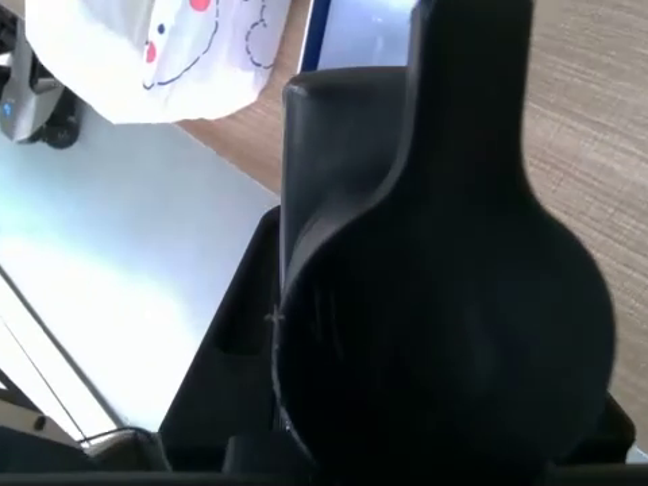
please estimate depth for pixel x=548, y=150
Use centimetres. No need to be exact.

23 cm

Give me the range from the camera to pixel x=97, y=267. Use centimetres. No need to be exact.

159 cm

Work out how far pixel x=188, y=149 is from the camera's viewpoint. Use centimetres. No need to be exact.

134 cm

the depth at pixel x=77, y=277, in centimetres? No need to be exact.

166 cm

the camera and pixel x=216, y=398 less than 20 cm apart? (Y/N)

Y

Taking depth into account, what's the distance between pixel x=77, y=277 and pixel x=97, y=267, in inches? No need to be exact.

5 in

